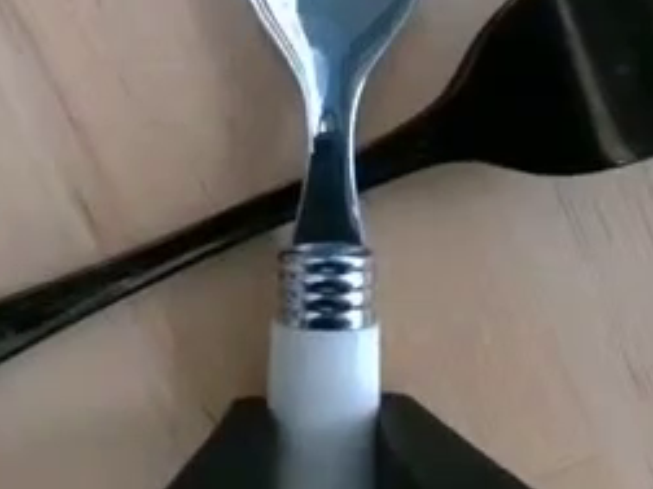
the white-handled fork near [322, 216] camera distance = 95 millimeters
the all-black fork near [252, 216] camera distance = 105 millimeters
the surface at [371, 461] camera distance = 97 millimeters
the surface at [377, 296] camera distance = 107 millimeters
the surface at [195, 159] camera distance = 105 millimeters
